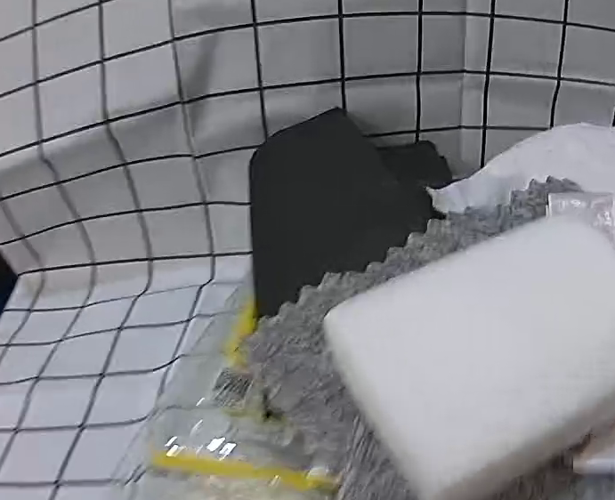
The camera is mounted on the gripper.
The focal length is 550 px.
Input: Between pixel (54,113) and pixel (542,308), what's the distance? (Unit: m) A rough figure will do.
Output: 0.30 m.
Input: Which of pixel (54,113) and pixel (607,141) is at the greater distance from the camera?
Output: Pixel (54,113).
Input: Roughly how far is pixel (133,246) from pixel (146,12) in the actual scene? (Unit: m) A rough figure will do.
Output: 0.17 m.
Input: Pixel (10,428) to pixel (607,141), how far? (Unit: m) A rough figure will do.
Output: 0.37 m.
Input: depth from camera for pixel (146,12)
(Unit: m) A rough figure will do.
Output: 0.30 m.
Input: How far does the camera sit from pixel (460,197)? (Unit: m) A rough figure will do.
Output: 0.25 m.
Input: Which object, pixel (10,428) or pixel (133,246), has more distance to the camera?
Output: Pixel (133,246).
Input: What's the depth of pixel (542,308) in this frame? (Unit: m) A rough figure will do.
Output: 0.16 m.
